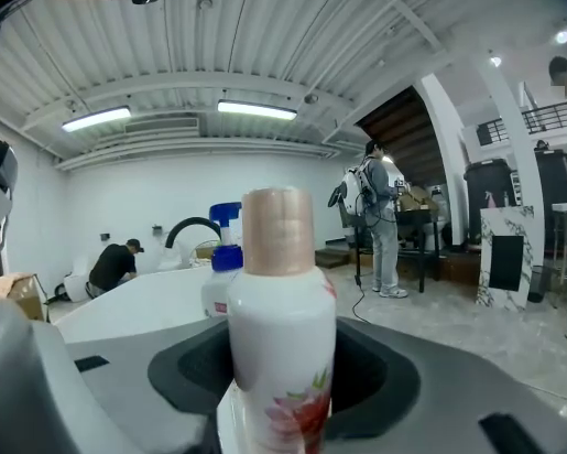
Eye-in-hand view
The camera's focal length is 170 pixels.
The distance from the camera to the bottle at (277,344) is 3 inches.
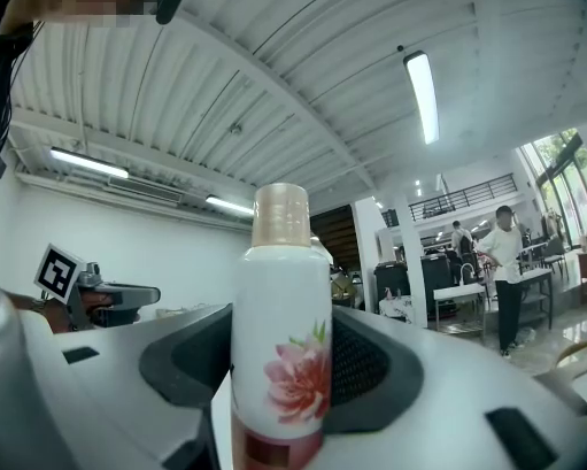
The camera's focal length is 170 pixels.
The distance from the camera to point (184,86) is 40 inches.
